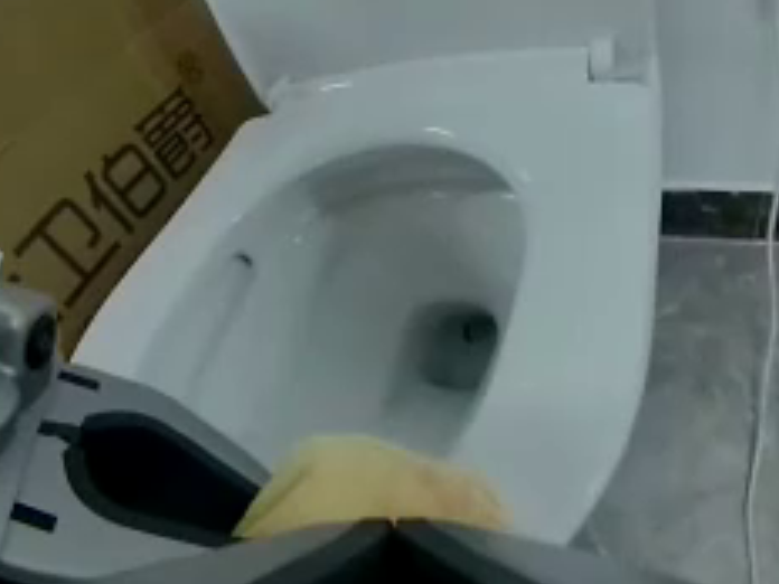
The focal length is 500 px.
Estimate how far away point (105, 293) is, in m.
0.451
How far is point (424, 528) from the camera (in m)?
0.099
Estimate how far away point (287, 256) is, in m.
0.469
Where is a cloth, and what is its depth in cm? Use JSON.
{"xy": [360, 484], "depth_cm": 15.8}
